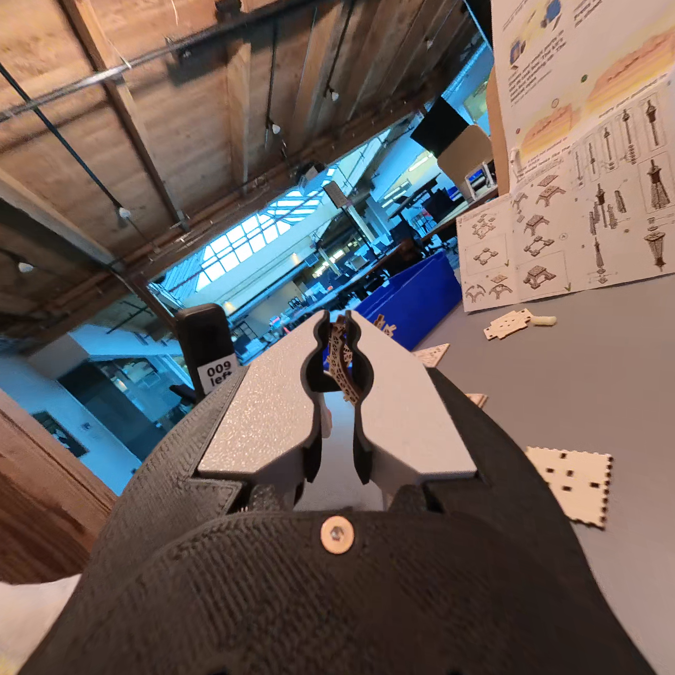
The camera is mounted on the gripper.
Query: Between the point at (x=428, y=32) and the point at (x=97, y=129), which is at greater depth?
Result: The point at (x=428, y=32) is further.
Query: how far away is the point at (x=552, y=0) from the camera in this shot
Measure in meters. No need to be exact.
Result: 0.3 metres.
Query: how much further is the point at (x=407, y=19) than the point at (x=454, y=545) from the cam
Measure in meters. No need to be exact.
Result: The point at (x=407, y=19) is farther by 4.3 metres.
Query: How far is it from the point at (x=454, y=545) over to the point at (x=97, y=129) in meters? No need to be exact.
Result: Straight line: 4.1 metres.
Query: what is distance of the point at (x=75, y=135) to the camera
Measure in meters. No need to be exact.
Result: I'd estimate 2.7 metres.
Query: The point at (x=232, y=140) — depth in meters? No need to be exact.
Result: Roughly 4.1 metres from the viewpoint.
